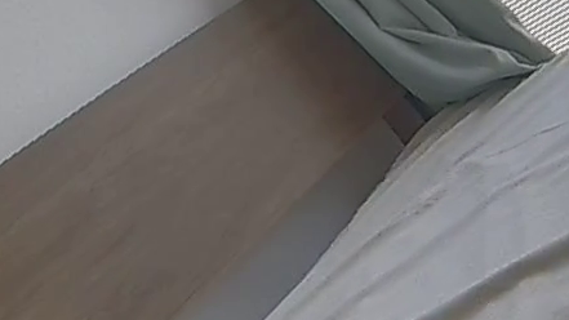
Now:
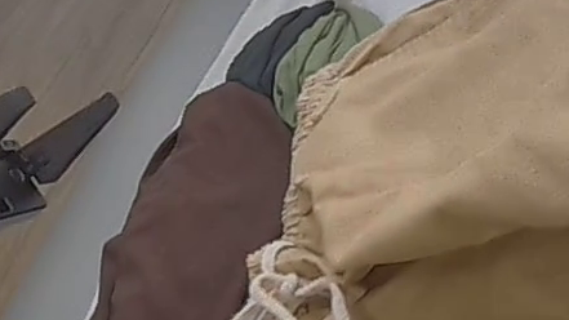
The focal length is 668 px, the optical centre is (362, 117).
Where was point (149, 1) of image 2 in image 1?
[178, 283]
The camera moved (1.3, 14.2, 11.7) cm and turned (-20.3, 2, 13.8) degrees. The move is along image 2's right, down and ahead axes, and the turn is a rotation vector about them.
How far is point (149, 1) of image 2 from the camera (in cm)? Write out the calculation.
Same point in image 1: (178, 283)
Lens distortion: too large to triangulate
Depth by eye ≈ 102.8 cm
